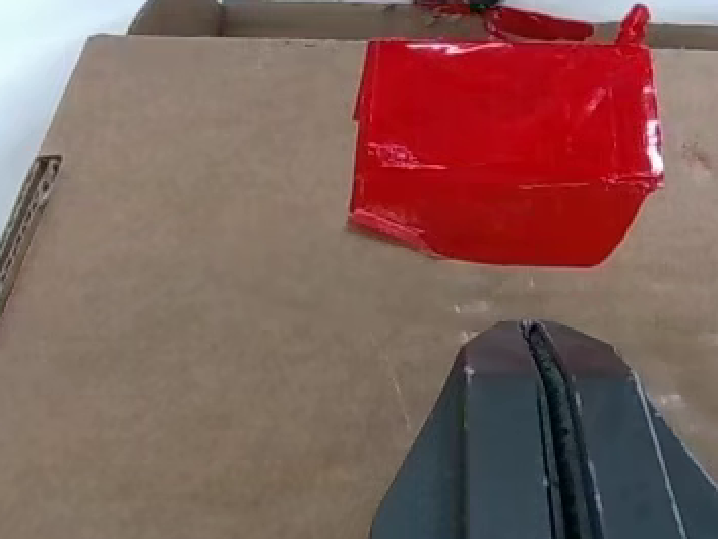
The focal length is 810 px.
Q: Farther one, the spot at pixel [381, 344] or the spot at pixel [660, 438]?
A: spot at pixel [381, 344]
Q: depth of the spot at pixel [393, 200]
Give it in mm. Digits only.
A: 123
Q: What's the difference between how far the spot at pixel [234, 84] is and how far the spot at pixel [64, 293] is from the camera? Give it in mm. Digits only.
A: 21
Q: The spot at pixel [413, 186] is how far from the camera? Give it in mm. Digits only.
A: 124
